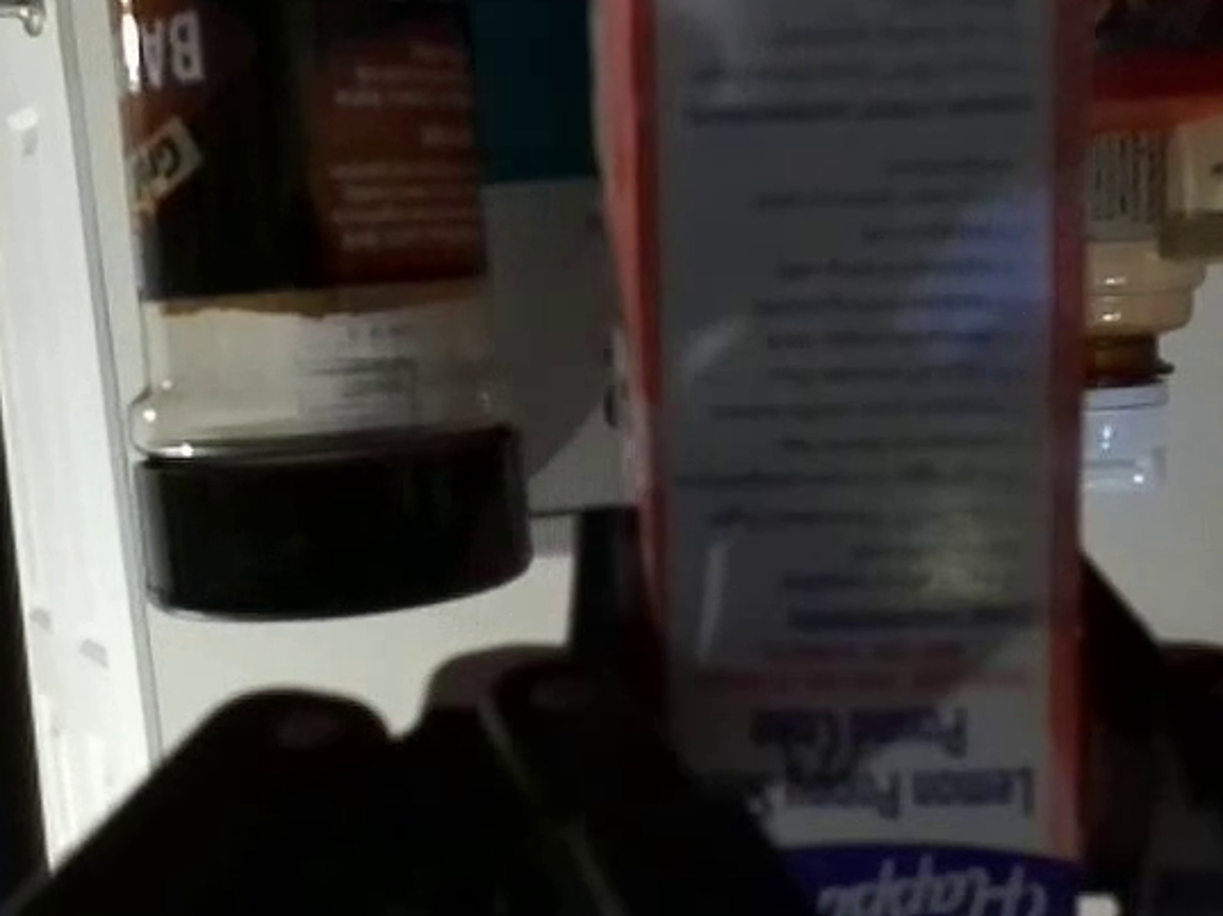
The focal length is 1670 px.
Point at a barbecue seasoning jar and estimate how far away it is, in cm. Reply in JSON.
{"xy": [324, 443], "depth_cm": 21.6}
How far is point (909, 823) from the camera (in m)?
0.142
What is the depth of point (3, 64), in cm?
176.9
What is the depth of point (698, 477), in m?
0.138
